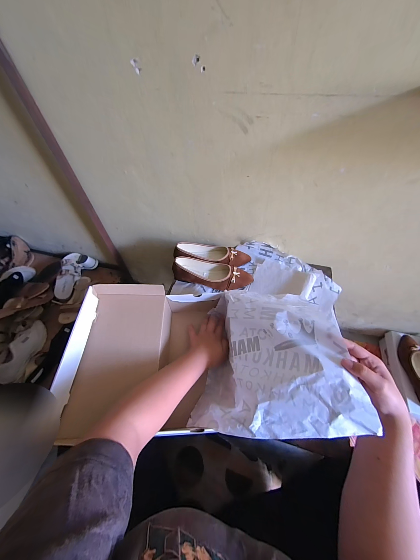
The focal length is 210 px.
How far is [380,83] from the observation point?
0.33 meters

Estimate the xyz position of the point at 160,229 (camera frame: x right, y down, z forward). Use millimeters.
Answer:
(-180, -185, 755)

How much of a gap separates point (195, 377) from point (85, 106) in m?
0.68

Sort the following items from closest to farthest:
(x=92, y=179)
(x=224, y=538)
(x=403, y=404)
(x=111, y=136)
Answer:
(x=224, y=538) → (x=403, y=404) → (x=111, y=136) → (x=92, y=179)

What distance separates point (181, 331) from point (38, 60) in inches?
27.49

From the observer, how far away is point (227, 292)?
0.51 meters

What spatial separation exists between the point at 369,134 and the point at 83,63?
23.78 inches

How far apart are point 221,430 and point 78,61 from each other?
783 millimetres

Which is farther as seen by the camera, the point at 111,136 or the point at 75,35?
the point at 111,136

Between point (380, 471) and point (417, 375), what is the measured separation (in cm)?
61.0

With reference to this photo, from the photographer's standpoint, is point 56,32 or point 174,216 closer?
point 56,32

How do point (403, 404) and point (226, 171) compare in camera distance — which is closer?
point (403, 404)

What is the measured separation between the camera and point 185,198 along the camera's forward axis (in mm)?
621

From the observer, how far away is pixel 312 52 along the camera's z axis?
33.5 cm

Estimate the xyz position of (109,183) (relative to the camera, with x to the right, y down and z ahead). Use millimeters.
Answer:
(-317, -305, 649)

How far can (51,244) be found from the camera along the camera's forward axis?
1.06m

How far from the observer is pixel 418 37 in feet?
0.96

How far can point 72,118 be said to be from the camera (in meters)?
0.53

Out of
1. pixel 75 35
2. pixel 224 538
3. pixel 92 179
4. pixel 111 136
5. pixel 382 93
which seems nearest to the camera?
pixel 224 538

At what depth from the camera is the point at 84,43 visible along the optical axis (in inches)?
16.28

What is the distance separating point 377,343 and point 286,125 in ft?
3.00

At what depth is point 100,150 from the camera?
1.898ft

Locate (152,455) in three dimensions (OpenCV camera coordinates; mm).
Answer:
(-132, 404, 473)
